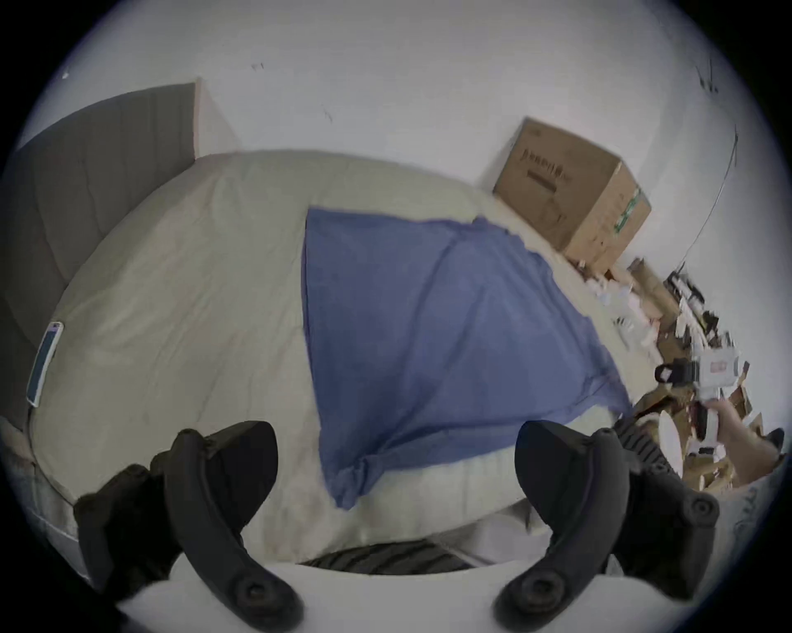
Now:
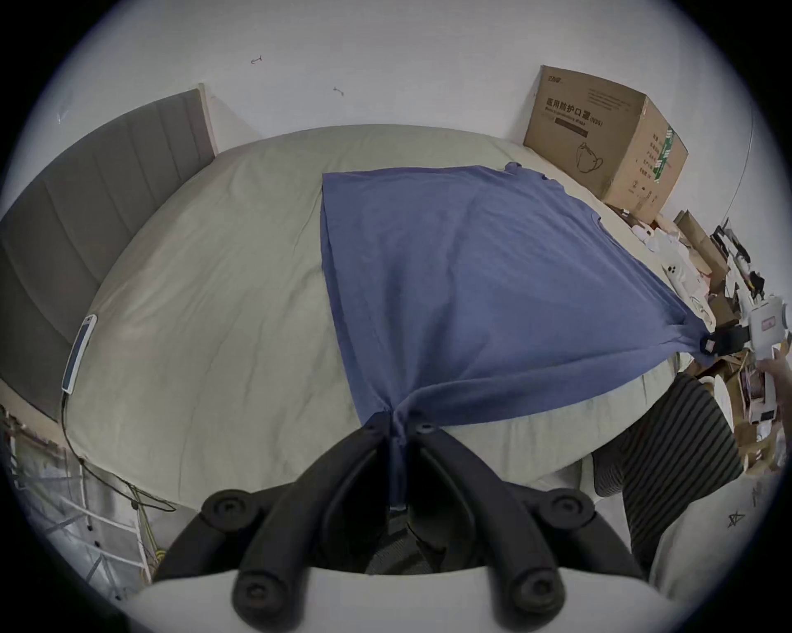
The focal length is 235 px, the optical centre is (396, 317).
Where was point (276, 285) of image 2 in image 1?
[259, 332]
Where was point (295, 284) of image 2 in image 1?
[279, 333]
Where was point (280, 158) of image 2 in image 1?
[263, 180]
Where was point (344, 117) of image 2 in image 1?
[329, 144]
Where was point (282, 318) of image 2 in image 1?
[268, 368]
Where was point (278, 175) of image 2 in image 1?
[259, 201]
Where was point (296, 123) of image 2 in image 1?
[281, 142]
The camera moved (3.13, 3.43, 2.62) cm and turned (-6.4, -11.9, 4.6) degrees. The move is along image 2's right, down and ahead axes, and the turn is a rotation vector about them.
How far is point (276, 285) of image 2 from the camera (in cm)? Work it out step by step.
Same point in image 1: (259, 332)
Lens distortion: too large to triangulate
Depth ≈ 23.3 cm
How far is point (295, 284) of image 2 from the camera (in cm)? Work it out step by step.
Same point in image 1: (279, 333)
Lens distortion: too large to triangulate
Depth ≈ 23.5 cm
